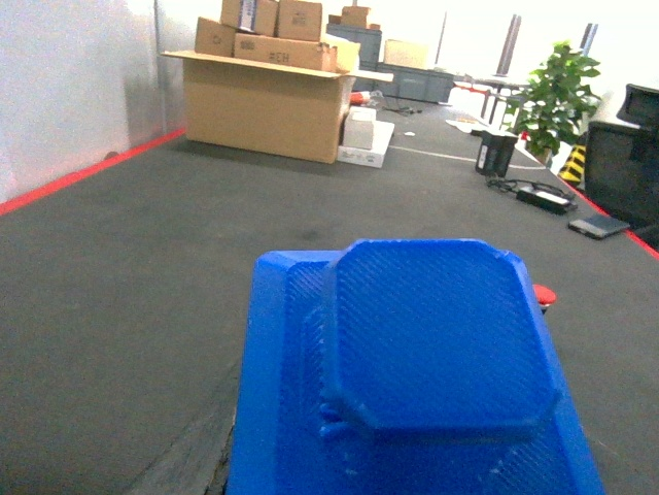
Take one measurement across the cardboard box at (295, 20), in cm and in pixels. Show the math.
Actual span ≈ 12.3 cm
Edge pixels: (278, 20), (322, 20)
Span in pixels = 322 - 278 = 44 px
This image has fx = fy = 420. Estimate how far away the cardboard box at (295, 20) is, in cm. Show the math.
Depth = focal length · actual span / span in pixels = 420 · 12.3 / 44 = 117.4 cm
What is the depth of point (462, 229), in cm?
92.8
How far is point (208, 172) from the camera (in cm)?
104.5
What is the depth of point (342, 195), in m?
1.020
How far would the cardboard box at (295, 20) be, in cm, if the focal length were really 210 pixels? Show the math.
Depth = focal length · actual span / span in pixels = 210 · 12.3 / 44 = 58.7 cm
